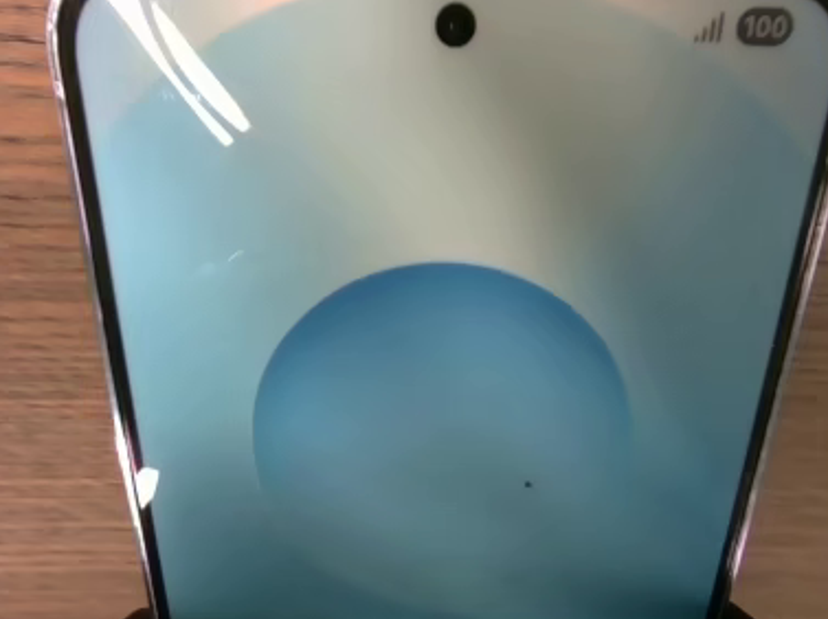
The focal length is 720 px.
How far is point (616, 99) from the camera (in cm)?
6.7
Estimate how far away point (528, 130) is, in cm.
6.8
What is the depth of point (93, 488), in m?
0.121
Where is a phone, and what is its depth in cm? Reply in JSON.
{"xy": [453, 209], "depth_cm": 7.1}
